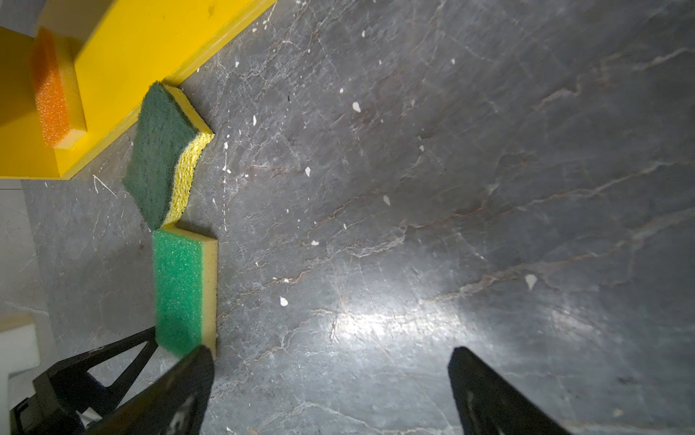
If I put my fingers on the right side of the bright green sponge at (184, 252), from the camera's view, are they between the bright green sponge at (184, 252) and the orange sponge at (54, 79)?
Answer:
No.
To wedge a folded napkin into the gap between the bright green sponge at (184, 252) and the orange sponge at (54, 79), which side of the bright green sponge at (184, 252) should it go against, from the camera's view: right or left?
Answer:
Left.
